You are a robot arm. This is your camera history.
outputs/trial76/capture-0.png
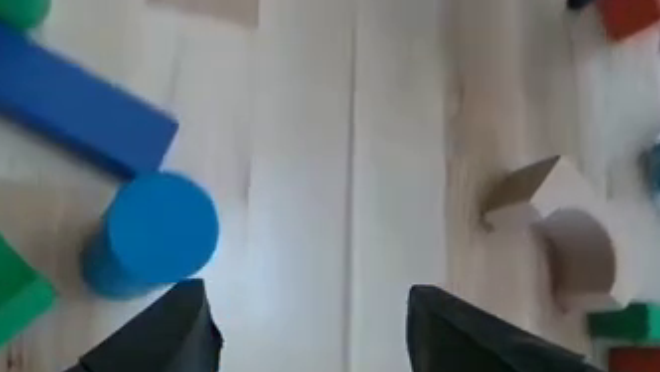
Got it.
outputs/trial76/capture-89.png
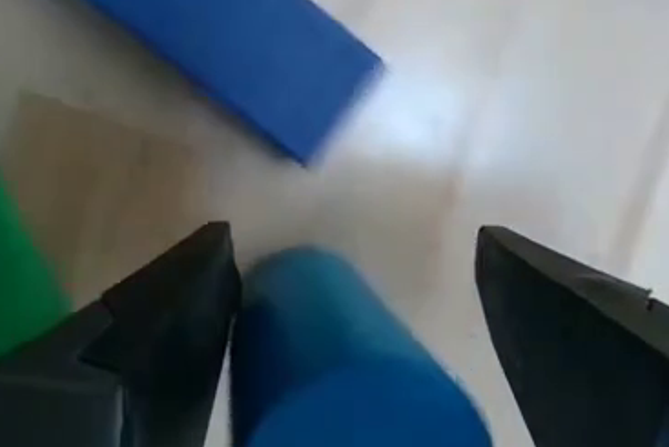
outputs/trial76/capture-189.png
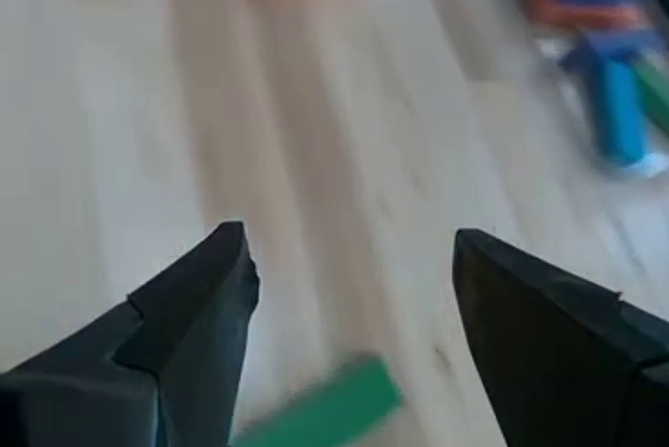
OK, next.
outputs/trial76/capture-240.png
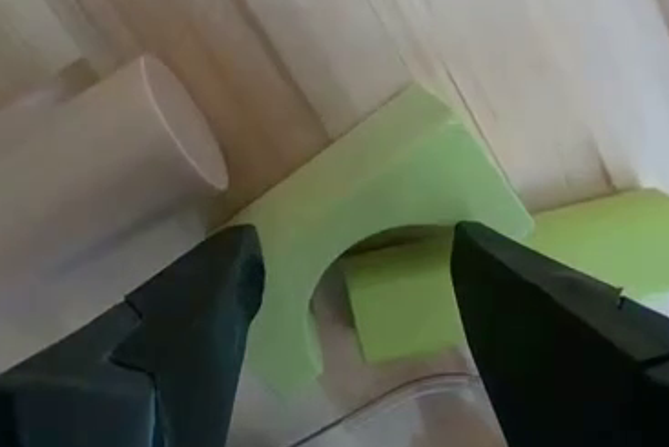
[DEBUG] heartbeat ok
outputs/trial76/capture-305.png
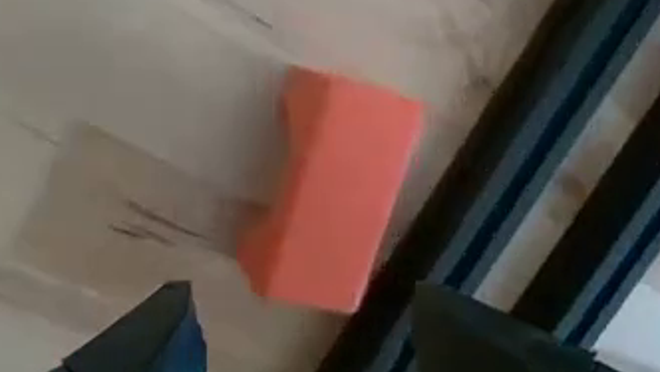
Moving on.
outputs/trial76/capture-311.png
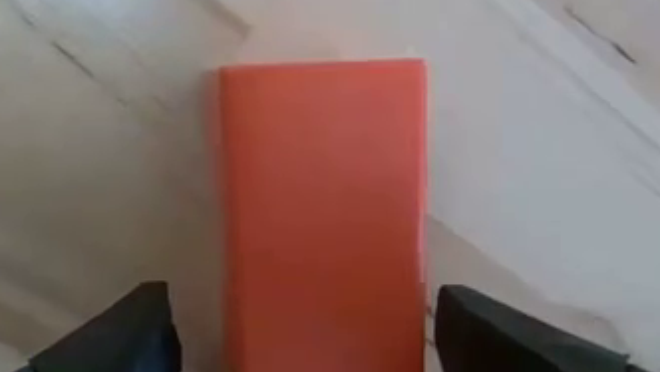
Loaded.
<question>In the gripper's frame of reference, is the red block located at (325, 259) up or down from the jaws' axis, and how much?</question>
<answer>Up by 14 millimeters.</answer>
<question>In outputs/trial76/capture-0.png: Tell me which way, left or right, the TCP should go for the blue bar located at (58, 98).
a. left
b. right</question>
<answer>a. left</answer>
